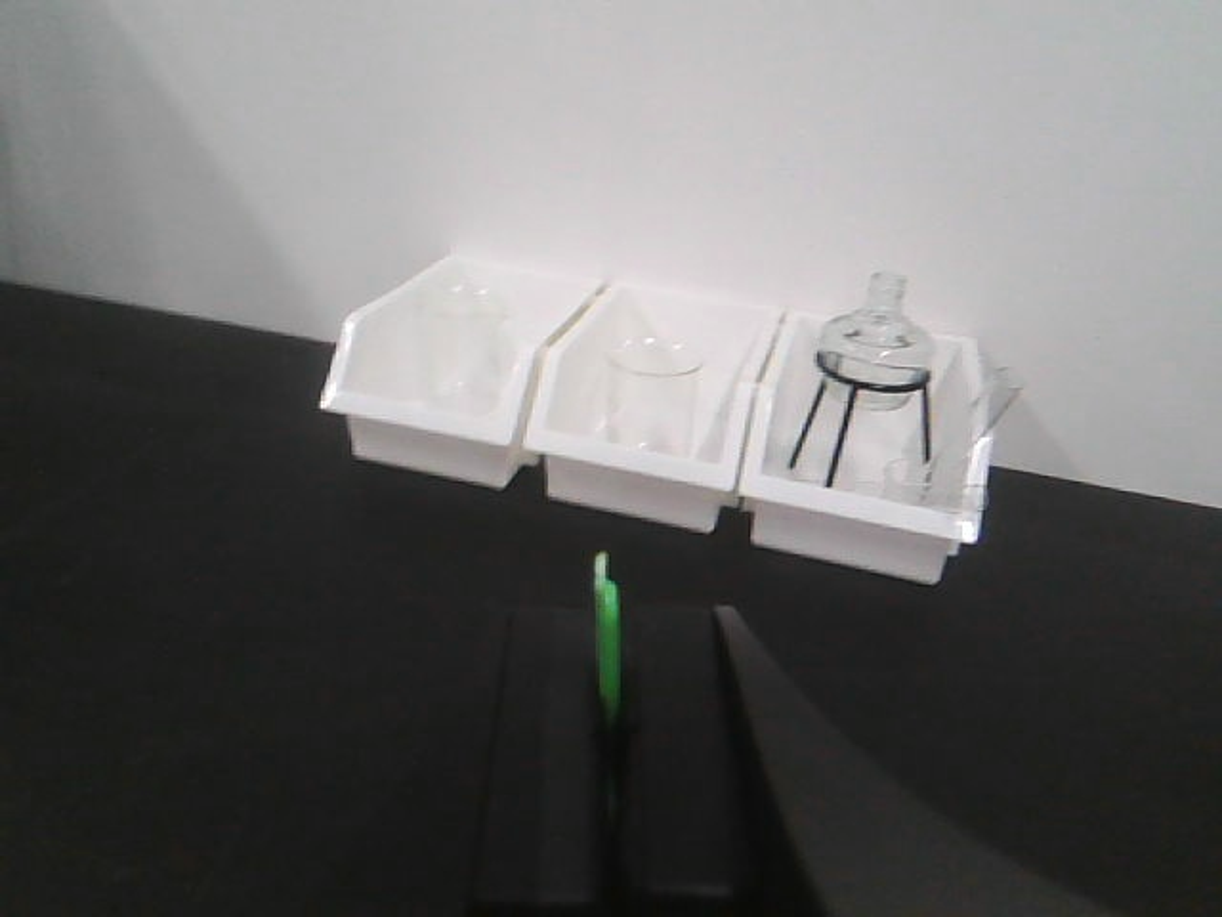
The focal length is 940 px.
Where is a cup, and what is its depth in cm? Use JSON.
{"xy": [652, 383], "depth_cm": 70.6}
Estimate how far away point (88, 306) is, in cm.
100.0
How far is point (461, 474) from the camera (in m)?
0.731
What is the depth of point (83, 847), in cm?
42.8
